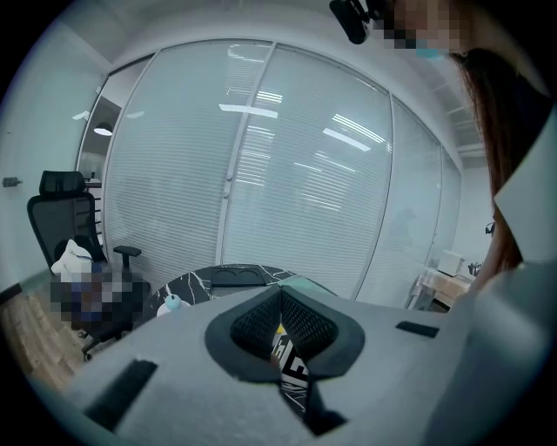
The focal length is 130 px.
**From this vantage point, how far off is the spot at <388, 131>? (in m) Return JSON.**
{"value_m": 0.741}

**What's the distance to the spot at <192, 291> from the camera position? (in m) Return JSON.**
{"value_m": 0.417}

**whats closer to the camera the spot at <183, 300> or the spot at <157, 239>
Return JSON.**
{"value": "spot at <183, 300>"}

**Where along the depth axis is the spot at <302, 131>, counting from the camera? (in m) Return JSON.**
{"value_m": 0.683}

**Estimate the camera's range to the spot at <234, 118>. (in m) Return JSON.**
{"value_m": 0.624}

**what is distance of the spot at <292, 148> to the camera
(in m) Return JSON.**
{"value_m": 0.693}

